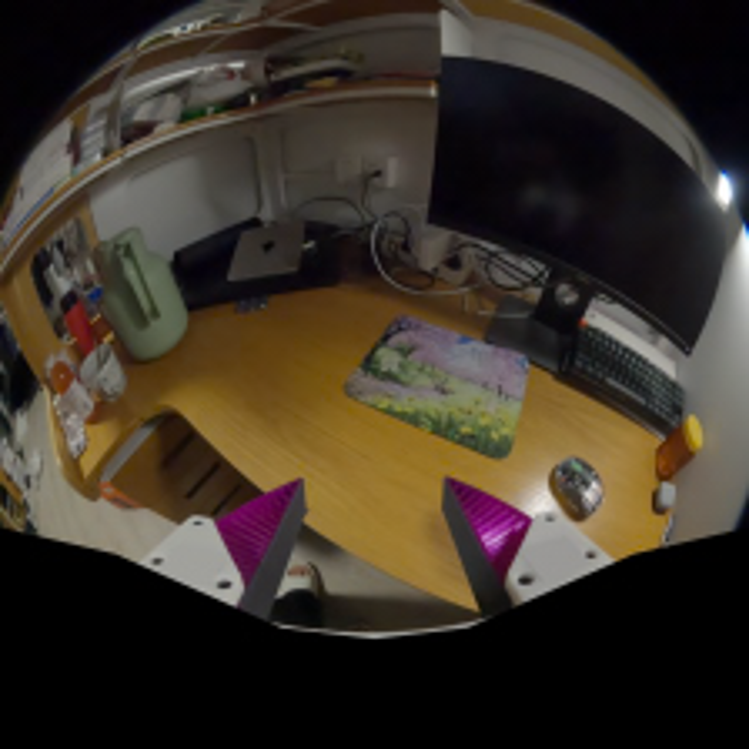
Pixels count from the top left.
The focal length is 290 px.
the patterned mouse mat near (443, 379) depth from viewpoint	460 millimetres
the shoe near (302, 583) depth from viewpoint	775 millimetres
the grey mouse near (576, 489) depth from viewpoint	303 millimetres
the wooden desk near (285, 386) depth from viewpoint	452 millimetres
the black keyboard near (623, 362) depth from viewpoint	405 millimetres
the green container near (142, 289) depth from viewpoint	341 millimetres
